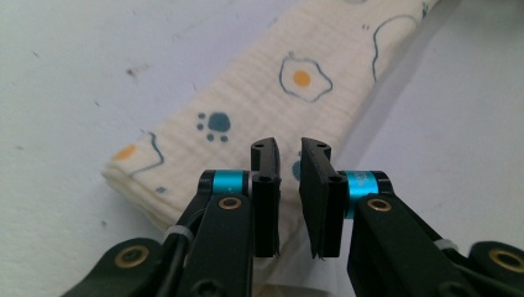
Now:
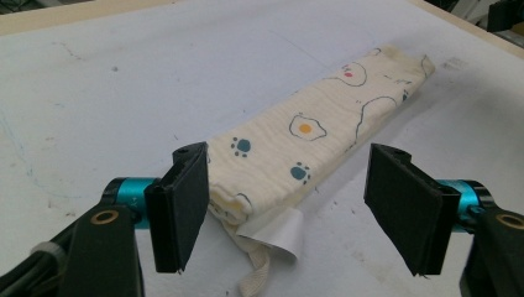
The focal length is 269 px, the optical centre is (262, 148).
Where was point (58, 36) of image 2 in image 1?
out of view
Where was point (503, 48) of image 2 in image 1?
out of view
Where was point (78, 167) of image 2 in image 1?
out of view
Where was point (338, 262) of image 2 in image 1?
hidden
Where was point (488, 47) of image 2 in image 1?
out of view
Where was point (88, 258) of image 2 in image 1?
on the gripper
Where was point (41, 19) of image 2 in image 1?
out of view
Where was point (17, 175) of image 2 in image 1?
out of view
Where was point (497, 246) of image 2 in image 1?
on the gripper
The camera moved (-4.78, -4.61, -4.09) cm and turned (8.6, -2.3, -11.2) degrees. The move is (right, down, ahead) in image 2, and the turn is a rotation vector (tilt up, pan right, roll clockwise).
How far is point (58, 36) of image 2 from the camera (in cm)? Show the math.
Match in image 1: out of view, so can't triangulate
Depth ≈ 26.5 cm
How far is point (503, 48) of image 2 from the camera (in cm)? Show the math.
Match in image 1: out of view, so can't triangulate
Depth ≈ 43.8 cm
